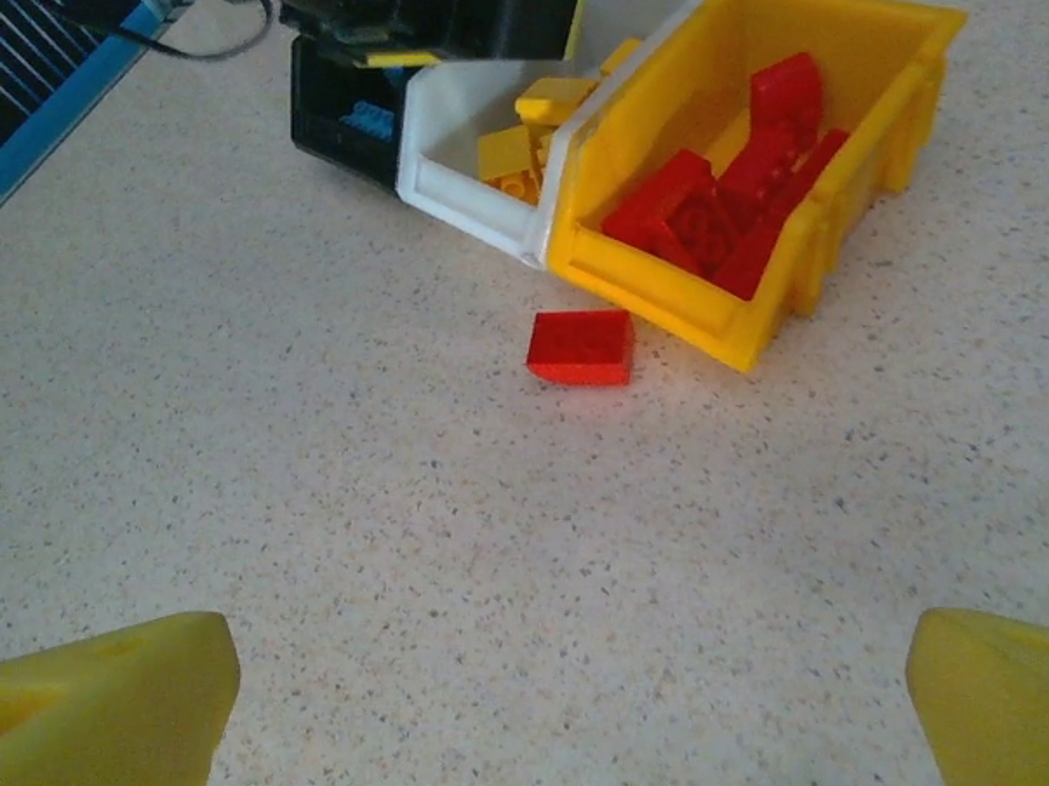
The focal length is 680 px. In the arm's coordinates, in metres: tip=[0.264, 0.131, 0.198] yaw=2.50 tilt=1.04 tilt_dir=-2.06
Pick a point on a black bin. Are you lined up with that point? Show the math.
Black bin: at (341, 124)
Where the gripper would land if lowered vertically: (695, 754)
Gap right in the image ≈ -0.183 m
Gap up in the image ≈ 0.359 m
Image right, in the arm's axes = (cos(yaw), sin(yaw)) = (cos(2.50), sin(2.50)) = (-0.801, 0.598)
Image up, in the arm's axes = (-sin(yaw), cos(yaw)) = (-0.598, -0.801)
Move = gap right × image right + gap up × image up = -0.183 × (-0.801, 0.598) + 0.359 × (-0.598, -0.801) = (-0.068, -0.397) m
Target = tip + move = (0.264, 0.131) + (-0.068, -0.397) = (0.196, -0.266) m
Length of the move = √((-0.068)² + (-0.397)²) = 0.403 m
Lined up (within 0.02 m)? 0.403 ≥ 0.02, so no
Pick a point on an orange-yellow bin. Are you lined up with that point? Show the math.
Orange-yellow bin: at (768, 326)
Where the gripper would land if lowered vertically: (695, 754)
Gap right in the image ≈ 0.050 m
Gap up in the image ≈ 0.155 m
Image right, in the arm's axes = (cos(yaw), sin(yaw)) = (cos(2.50), sin(2.50)) = (-0.801, 0.598)
Image up, in the arm's axes = (-sin(yaw), cos(yaw)) = (-0.598, -0.801)
Move = gap right × image right + gap up × image up = 0.050 × (-0.801, 0.598) + 0.155 × (-0.598, -0.801) = (-0.133, -0.094) m
Target = tip + move = (0.264, 0.131) + (-0.133, -0.094) = (0.131, 0.037) m
Length of the move = √((-0.133)² + (-0.094)²) = 0.163 m
Lined up (within 0.02 m)? 0.163 ≥ 0.02, so no
